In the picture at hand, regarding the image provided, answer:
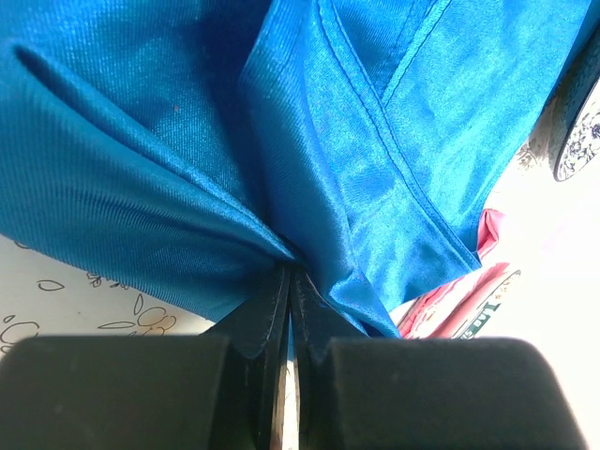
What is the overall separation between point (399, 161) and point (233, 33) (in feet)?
0.315

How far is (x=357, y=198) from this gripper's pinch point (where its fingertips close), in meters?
0.042

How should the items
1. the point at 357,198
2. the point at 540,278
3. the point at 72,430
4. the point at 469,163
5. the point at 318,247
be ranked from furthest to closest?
the point at 540,278 > the point at 469,163 > the point at 357,198 > the point at 318,247 > the point at 72,430

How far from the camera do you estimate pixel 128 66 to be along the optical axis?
3.06 inches

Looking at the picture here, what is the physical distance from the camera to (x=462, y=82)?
0.161 m

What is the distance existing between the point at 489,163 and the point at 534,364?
0.768ft

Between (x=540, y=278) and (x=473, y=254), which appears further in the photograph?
(x=540, y=278)

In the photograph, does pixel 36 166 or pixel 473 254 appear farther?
pixel 473 254

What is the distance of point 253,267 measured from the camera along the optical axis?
13.2cm

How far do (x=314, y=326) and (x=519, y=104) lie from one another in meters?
0.198

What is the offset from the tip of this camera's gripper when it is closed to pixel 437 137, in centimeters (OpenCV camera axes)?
(7.0, -6.1, 2.4)

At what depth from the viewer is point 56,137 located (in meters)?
0.072

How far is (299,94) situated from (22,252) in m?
0.078

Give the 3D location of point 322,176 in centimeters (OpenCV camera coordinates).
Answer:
(1.0, -1.6, 11.6)

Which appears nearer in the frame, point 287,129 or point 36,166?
point 36,166

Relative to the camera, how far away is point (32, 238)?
0.082m

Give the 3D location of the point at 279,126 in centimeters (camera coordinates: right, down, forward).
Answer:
(-0.4, -2.8, 10.1)

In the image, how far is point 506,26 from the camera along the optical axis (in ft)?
0.521

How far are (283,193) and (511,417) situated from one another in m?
0.096

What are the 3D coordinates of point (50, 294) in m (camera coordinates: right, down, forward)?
(-0.063, 0.017, 0.094)

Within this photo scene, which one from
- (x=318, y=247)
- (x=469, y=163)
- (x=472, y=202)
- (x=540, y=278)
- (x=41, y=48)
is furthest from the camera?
(x=540, y=278)

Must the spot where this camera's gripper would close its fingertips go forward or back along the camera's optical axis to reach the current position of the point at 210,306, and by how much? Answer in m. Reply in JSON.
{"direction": "back", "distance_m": 0.022}

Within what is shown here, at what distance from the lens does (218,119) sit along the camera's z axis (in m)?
0.099

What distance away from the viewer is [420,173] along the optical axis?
0.597ft

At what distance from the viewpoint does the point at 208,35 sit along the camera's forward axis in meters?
0.085

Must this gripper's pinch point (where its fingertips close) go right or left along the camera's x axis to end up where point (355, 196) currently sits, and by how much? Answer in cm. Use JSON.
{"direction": "right", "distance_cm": 2.7}

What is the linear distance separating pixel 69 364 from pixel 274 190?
0.092 m
